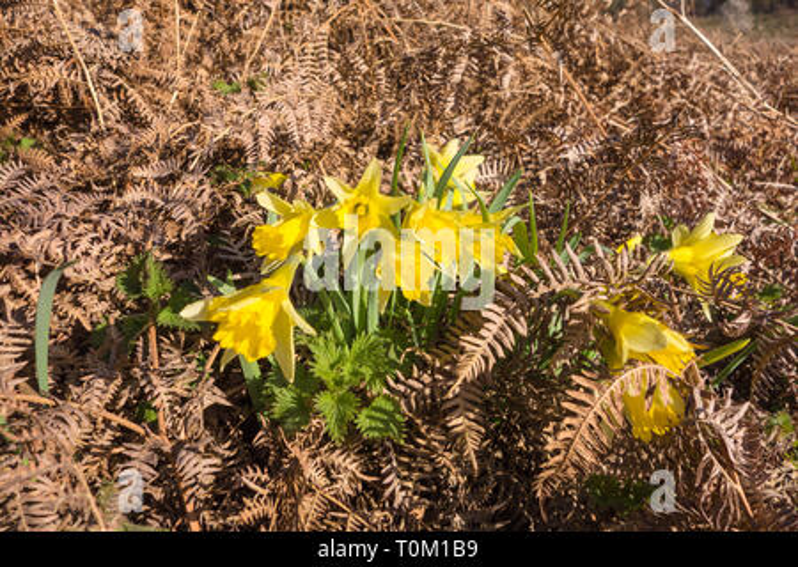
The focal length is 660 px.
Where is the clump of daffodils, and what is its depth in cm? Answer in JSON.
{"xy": [369, 211], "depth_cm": 35.3}
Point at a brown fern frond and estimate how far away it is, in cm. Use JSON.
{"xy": [593, 424], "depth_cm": 33.9}
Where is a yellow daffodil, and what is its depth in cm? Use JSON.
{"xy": [256, 319], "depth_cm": 35.4}
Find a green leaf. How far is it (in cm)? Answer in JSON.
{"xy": [45, 325], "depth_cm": 35.6}
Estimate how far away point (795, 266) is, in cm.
49.9
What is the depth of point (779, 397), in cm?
47.4
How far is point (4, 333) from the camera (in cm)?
38.5
